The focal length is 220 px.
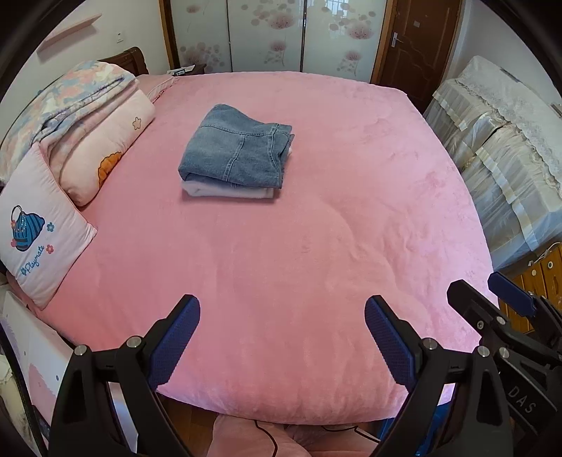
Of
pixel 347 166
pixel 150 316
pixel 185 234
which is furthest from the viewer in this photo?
pixel 347 166

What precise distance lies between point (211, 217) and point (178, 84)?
4.355 feet

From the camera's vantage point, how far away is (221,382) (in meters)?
0.344

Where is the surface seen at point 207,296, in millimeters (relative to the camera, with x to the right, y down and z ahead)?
(-155, 123, 433)

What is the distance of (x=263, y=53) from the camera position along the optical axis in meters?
1.489

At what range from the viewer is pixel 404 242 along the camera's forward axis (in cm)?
50.5

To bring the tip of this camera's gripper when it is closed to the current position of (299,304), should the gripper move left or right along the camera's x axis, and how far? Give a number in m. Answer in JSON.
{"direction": "right", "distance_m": 0.041}

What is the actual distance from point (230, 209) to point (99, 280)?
0.427 meters

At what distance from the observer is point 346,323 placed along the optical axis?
1.340 ft

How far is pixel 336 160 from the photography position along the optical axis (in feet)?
2.171

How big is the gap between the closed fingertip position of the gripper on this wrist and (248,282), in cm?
33.4

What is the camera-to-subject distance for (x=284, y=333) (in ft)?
1.311

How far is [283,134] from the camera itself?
0.563 m

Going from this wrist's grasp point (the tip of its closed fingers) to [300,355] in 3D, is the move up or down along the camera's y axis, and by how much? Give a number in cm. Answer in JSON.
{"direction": "down", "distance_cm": 19.2}

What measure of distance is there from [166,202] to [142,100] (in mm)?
714

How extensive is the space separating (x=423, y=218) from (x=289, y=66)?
6.354ft

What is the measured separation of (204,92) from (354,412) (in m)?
1.507

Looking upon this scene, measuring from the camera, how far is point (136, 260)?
0.464m

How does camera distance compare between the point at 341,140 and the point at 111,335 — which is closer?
the point at 111,335

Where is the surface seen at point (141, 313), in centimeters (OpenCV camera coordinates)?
(-32.0, 17.3, 40.1)

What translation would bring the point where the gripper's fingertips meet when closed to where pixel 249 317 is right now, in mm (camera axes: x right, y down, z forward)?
(-61, 125, 284)

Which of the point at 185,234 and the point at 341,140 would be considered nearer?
the point at 185,234

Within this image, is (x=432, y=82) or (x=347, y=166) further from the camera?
(x=432, y=82)

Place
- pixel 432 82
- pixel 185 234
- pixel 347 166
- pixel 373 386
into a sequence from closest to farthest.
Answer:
pixel 373 386, pixel 185 234, pixel 347 166, pixel 432 82

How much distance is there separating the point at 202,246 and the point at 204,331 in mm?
197

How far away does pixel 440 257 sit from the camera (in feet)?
1.583

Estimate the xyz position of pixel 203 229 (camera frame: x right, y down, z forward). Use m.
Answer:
(-0.190, -0.021, 0.511)
